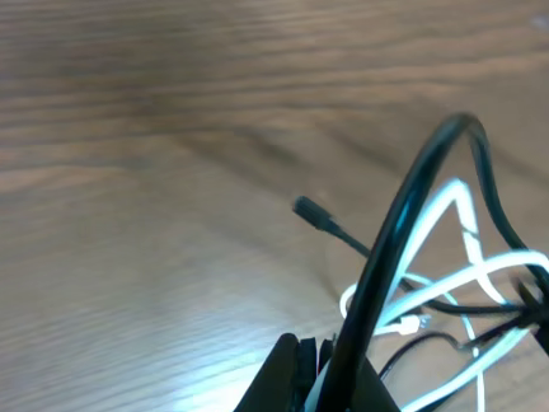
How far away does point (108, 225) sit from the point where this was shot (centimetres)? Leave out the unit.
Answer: 28.6
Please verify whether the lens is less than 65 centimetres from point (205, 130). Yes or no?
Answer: Yes.
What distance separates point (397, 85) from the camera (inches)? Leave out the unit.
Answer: 13.3
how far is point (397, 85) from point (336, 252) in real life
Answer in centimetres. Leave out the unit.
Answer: 15.0
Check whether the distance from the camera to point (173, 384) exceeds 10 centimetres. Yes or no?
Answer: Yes.
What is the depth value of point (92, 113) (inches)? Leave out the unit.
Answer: 11.5
